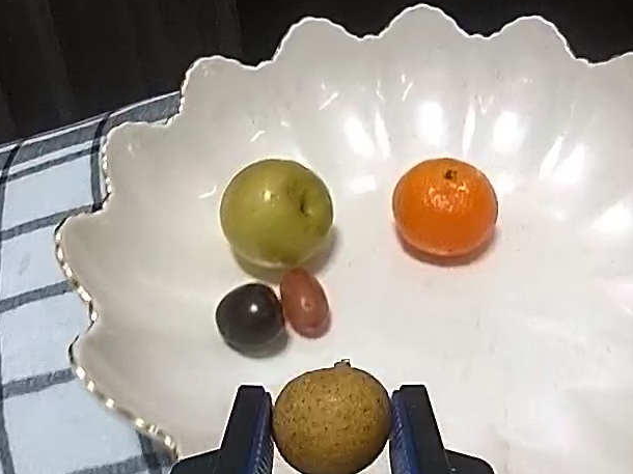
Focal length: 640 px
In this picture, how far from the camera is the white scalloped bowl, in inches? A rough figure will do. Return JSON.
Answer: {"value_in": 10}
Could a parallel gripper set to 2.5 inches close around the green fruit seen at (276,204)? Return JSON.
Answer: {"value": true}
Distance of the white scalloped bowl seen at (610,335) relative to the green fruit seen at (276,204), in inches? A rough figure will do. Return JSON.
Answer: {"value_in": 6}
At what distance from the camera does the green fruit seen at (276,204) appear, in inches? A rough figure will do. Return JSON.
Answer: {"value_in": 10}
